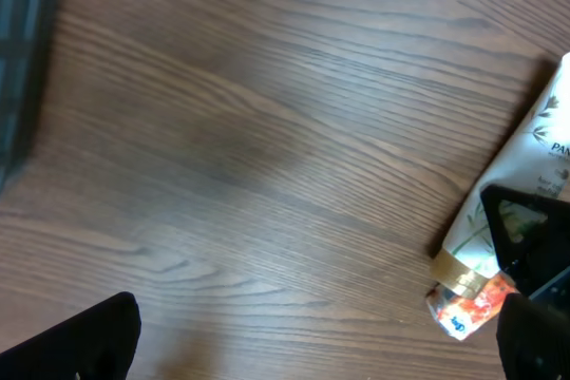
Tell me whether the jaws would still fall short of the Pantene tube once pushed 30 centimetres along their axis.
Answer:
no
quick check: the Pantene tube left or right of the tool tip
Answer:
right
